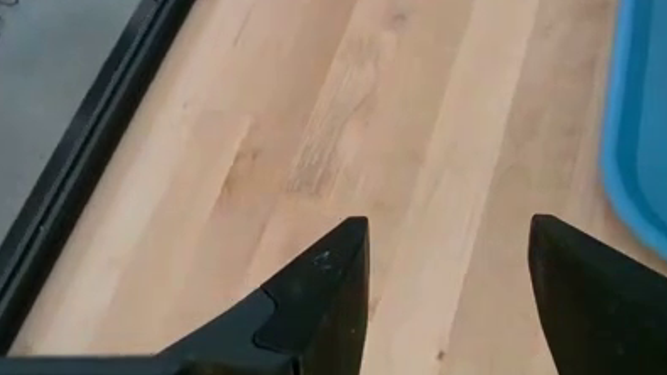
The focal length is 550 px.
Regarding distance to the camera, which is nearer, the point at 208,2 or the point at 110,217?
the point at 110,217

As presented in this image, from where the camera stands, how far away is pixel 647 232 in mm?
268

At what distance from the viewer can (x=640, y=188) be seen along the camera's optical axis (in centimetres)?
29.2

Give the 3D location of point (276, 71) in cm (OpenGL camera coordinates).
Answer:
(-4.4, 9.0, -42.9)

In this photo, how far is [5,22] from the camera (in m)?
2.040

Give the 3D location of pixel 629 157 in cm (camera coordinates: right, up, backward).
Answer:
(16.9, 1.6, -29.5)

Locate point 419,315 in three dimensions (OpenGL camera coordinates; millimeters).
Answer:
(51, -74, -321)

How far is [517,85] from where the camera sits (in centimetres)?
34.9

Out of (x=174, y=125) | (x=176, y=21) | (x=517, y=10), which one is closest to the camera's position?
(x=517, y=10)

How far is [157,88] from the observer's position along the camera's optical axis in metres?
0.468

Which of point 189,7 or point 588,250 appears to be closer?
point 588,250

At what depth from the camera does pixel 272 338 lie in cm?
6.4

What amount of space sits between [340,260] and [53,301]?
0.402 m

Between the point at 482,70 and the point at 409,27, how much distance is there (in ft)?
0.226

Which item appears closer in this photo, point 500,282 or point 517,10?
point 500,282

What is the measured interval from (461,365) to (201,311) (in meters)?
0.174

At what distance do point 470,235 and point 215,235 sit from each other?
0.582ft

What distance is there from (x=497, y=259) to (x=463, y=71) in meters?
0.133

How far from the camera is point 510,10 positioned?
371mm

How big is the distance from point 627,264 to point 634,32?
11.53 inches

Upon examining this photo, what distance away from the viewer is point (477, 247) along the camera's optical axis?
0.322 m

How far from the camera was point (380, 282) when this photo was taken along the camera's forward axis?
0.337 meters

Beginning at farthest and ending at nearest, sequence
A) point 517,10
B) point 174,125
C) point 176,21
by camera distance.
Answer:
point 176,21
point 174,125
point 517,10
